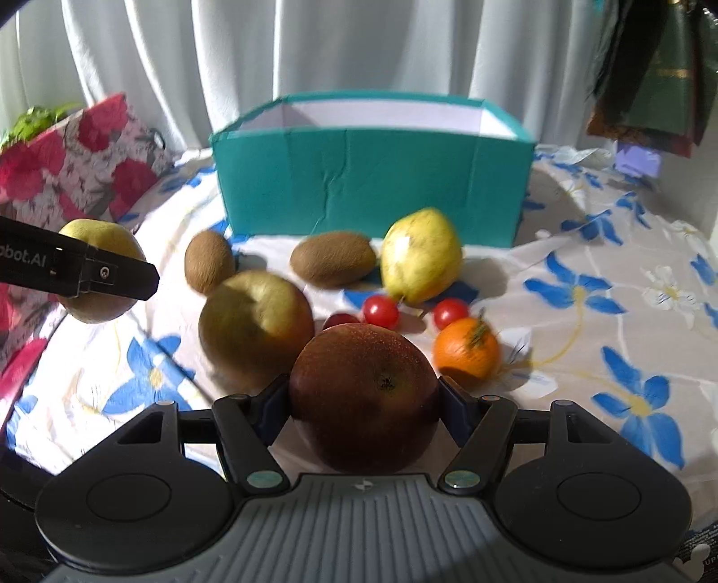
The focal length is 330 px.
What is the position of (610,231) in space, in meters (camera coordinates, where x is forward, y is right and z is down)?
(0.318, 0.300, -0.085)

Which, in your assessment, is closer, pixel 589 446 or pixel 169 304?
pixel 589 446

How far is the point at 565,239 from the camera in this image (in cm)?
31.0

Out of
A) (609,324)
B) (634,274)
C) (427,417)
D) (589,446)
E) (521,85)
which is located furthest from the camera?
(521,85)

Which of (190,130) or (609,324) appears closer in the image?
(609,324)

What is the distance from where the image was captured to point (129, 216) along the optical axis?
38.9 cm

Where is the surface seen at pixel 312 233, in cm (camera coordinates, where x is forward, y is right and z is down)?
(30.9, -4.8, -6.4)

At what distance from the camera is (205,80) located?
44.8 cm

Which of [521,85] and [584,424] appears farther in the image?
[521,85]

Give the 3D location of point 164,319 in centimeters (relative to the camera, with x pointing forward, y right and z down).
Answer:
(24.2, -16.4, 1.5)

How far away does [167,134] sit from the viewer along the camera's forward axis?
544mm

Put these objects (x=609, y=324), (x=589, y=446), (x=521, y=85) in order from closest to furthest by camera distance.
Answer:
(x=589, y=446)
(x=609, y=324)
(x=521, y=85)

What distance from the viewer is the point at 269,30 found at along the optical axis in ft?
1.318

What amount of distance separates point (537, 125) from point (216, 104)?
1.945 ft

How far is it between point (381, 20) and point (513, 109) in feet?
0.912

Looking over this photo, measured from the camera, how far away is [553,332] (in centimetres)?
22.3

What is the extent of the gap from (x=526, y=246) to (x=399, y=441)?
0.266 m

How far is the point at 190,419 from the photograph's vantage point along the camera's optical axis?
0.267 ft

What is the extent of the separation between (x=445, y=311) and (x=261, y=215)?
19.2 centimetres

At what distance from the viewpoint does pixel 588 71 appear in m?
0.393

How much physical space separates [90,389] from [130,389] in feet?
0.143

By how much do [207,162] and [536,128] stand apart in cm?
60.5

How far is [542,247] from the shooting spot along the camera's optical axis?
29.9cm
